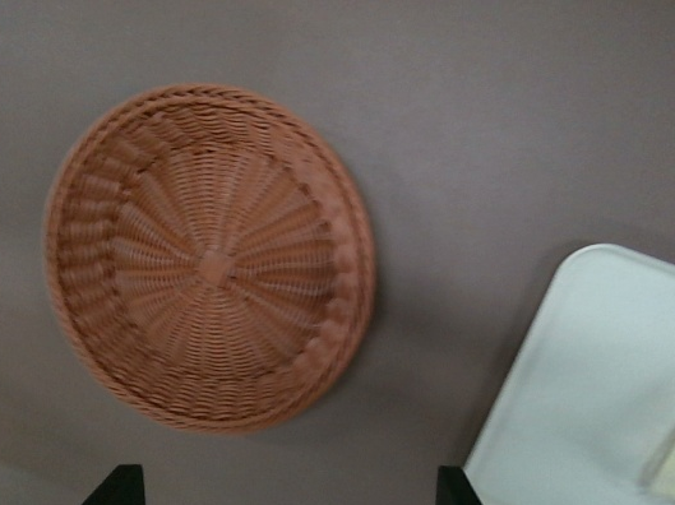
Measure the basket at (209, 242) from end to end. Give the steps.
Actual size: about 28.8 cm
Edge pixels: (209, 86), (209, 431)
Size in the image = 431 - 86 = 345 px
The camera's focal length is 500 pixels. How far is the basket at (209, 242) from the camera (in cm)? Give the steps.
Depth = focal length * actual size / size in the image = 500 * 28.8 / 345 = 41.7 cm
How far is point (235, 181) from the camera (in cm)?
43.7
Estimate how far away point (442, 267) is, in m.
0.427
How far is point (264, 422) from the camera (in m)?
0.427
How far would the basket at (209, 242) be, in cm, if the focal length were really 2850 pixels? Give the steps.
Depth = focal length * actual size / size in the image = 2850 * 28.8 / 345 = 237.9 cm
